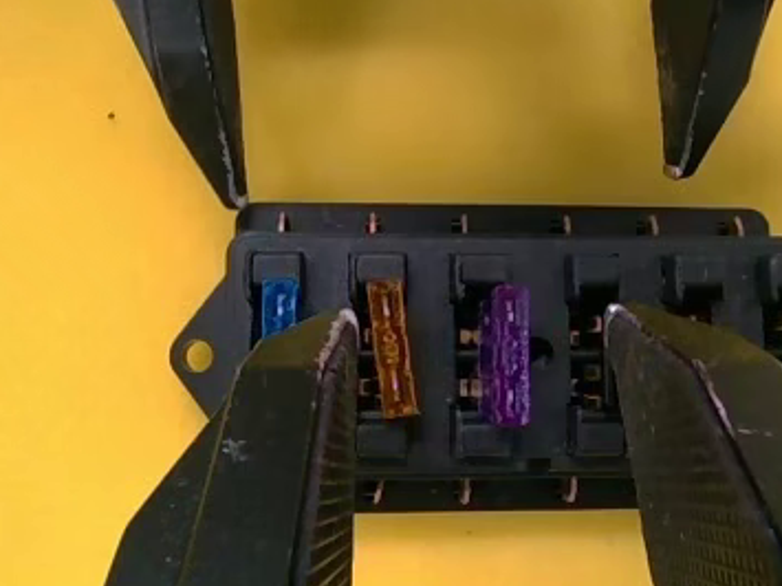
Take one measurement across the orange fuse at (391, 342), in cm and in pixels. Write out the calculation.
Actual size ~ 2.0 cm
Opposite edges: (383, 281), (401, 416)
Size in pixels = sqrt((401 - 383)**2 + (416 - 281)**2) = 136 px
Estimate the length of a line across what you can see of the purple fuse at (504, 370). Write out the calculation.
Actual size ~ 2.1 cm
Opposite edges: (504, 285), (504, 426)
Size in pixels = 426 - 285 = 141 px
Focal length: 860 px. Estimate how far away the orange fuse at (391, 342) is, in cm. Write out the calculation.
Distance = focal length * actual size / size in pixels = 860 * 2.0 / 136 = 12.6 cm
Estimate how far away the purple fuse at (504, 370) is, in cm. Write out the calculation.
Distance = focal length * actual size / size in pixels = 860 * 2.1 / 141 = 12.8 cm
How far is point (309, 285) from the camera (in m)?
0.132
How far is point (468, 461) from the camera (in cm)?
12.9
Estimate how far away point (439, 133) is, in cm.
16.2
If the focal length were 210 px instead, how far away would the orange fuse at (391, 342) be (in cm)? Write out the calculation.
Distance = focal length * actual size / size in pixels = 210 * 2.0 / 136 = 3.1 cm
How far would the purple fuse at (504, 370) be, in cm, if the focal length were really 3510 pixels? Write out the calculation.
Distance = focal length * actual size / size in pixels = 3510 * 2.1 / 141 = 52.3 cm
